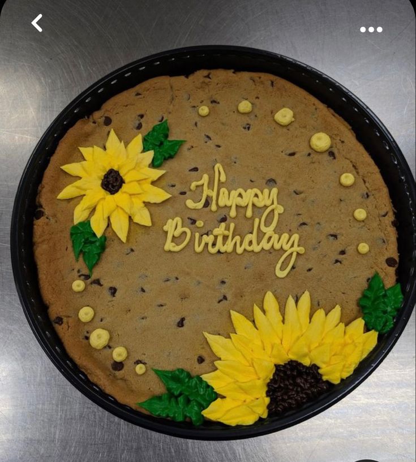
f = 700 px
From the camera's viewpoint, the farther of the chocolate chip flower center at 294,386 and the point at 63,38 is the point at 63,38.
The distance between the lens and the green icing leaf at 181,397 is 55.6 centimetres.
The camera is separated from the yellow sunflower icing decoration at 279,349 by 55.1 centimetres.
Measured point to point, the chocolate chip flower center at 294,386 and the point at 63,38 are 37.2 centimetres apart.
Out of the yellow icing petal at 290,324 and the point at 115,13, the one further from the camera is the point at 115,13.
The scene depth at the giant chocolate chip cookie cake is 57.9 centimetres.
The distance from the camera to the point at 68,260 is 58.2 centimetres.
